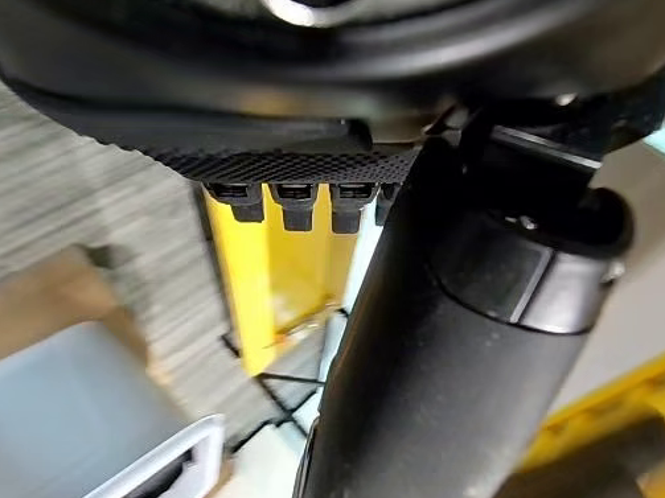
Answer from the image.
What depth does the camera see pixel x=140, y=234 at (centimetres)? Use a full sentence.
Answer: The distance from the camera to pixel x=140, y=234 is 88.7 centimetres.
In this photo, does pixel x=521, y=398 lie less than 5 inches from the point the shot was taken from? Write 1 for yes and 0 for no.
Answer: 1
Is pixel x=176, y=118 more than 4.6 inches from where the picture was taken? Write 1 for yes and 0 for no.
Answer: 0
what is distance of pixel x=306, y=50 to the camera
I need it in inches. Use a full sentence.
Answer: Relative to the camera, pixel x=306, y=50 sits at a depth of 1.8 inches.
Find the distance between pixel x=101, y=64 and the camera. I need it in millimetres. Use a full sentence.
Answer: From the lens, pixel x=101, y=64 is about 47 millimetres away.
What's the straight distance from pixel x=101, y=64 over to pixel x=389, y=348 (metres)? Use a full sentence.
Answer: The estimated distance from pixel x=389, y=348 to pixel x=101, y=64 is 0.053 metres.
